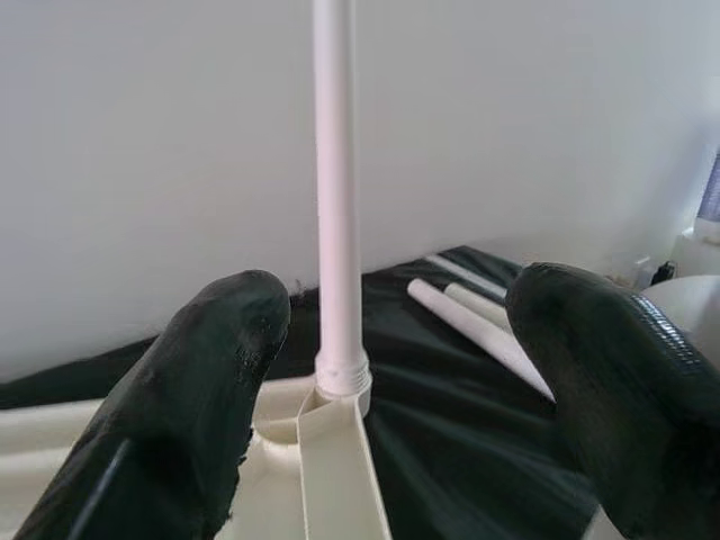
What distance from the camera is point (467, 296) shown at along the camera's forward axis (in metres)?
0.639

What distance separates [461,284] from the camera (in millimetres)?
738

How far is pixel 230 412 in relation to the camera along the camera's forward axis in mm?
68

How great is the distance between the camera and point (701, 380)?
5.8 cm

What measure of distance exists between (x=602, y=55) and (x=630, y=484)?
0.941 m

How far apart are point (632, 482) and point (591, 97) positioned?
3.058ft

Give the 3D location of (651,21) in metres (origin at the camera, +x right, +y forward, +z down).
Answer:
(0.529, 0.837, -0.456)

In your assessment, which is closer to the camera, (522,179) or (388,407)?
(388,407)

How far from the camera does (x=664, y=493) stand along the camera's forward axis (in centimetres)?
6.1

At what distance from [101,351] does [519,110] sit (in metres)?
0.727

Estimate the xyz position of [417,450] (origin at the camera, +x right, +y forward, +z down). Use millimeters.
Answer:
(50, 425, 168)

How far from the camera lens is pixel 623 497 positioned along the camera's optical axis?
0.217ft

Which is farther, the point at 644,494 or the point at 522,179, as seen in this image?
the point at 522,179

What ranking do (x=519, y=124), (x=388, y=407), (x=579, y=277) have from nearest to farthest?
(x=579, y=277), (x=388, y=407), (x=519, y=124)

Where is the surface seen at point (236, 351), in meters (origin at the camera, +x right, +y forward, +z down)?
(-0.020, 0.073, 0.013)

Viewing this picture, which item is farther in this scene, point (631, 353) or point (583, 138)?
point (583, 138)

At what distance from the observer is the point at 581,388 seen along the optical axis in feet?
0.244

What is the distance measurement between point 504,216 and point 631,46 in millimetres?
388

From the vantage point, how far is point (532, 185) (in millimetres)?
858

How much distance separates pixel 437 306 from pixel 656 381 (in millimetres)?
571

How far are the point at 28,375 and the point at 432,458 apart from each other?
0.448 m

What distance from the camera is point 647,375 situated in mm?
62

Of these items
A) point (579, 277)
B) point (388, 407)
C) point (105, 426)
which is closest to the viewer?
point (105, 426)
